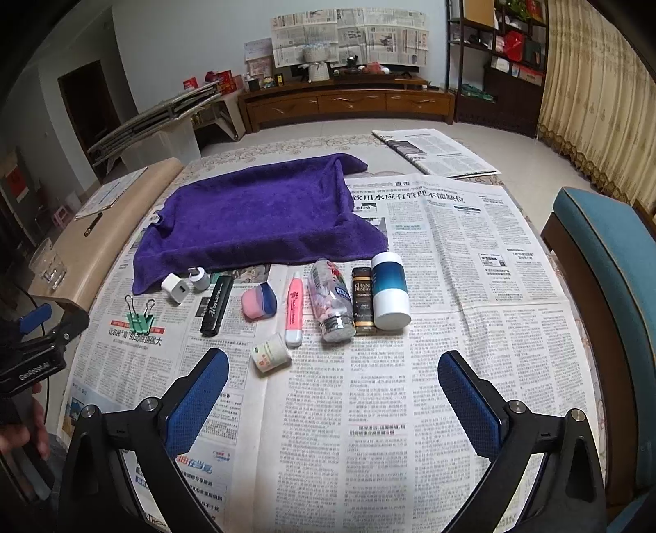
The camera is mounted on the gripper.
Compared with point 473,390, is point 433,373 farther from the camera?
Yes
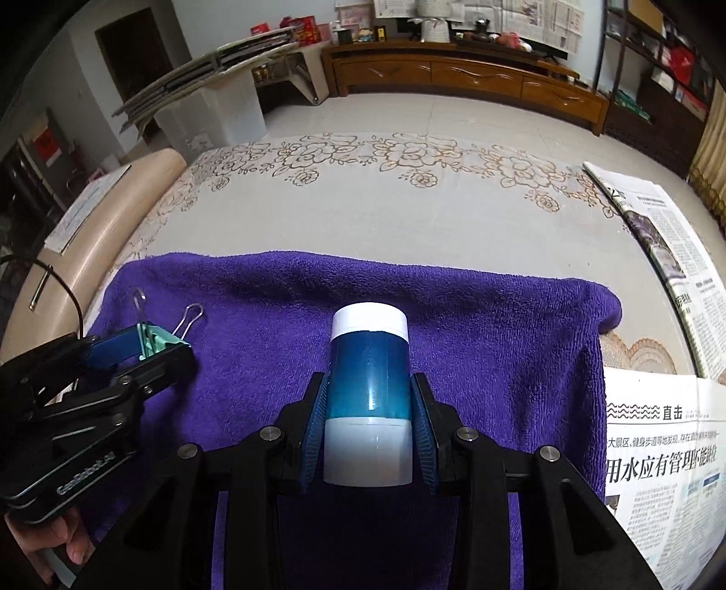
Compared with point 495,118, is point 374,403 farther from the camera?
No
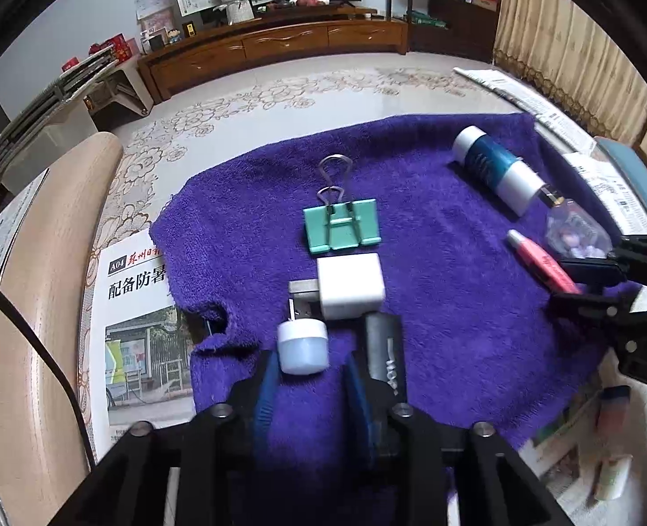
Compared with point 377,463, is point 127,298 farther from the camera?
Yes
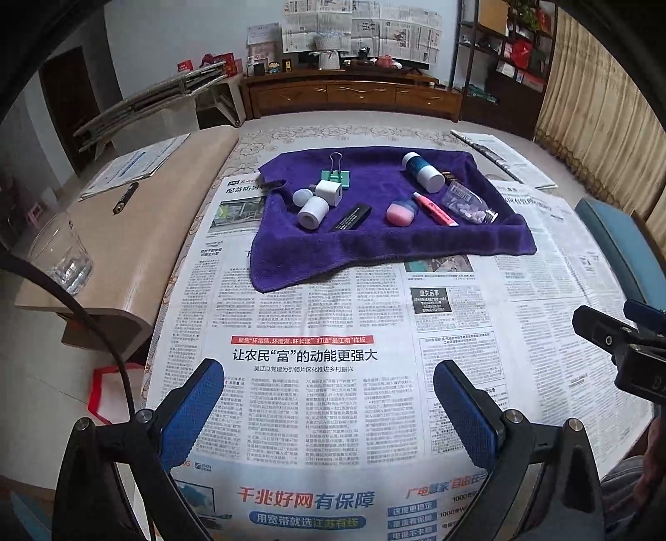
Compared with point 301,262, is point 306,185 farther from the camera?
Yes
